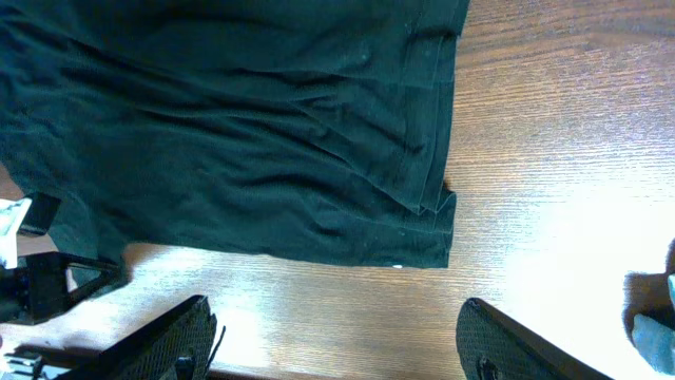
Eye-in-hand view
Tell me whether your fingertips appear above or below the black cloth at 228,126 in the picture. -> below
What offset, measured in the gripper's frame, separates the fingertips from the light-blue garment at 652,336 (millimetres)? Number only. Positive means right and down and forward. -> +228, +127, +109
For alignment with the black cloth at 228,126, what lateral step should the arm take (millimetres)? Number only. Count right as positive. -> -102
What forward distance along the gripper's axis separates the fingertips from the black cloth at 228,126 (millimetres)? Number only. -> 244
